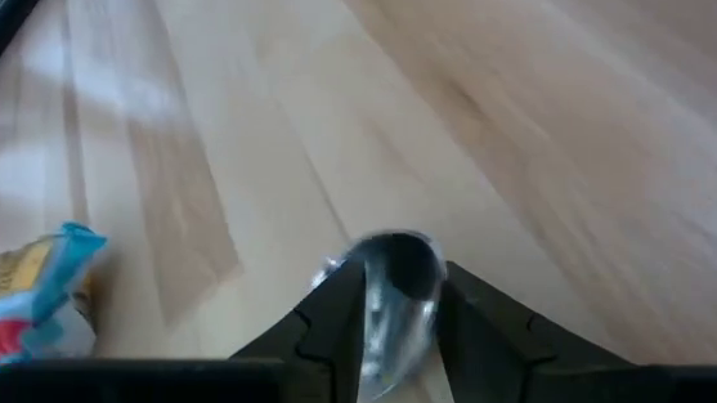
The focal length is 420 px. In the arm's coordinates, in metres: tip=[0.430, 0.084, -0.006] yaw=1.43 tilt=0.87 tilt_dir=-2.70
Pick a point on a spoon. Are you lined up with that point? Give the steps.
Spoon: at (391, 299)
Going straight down, the gripper lands at: (402, 275)
Gap right in the image ≈ -0.001 m
Gap up in the image ≈ -0.006 m
Image right, in the arm's axes = (cos(yaw), sin(yaw)) = (cos(1.43), sin(1.43)) = (0.140, 0.990)
Image up, in the arm's axes = (-sin(yaw), cos(yaw)) = (-0.990, 0.140)
Move = gap right * image right + gap up * image up = -0.001 * (0.140, 0.990) + (-0.006) * (-0.990, 0.140) = (0.006, -0.002) m
Target = tip + move = (0.430, 0.084) + (0.006, -0.002) = (0.436, 0.082) m
Length of the move = sqrt(0.006^2 + (-0.002)^2) = 0.006 m
Lined up (within 0.02 m)? 0.006 < 0.02, so yes
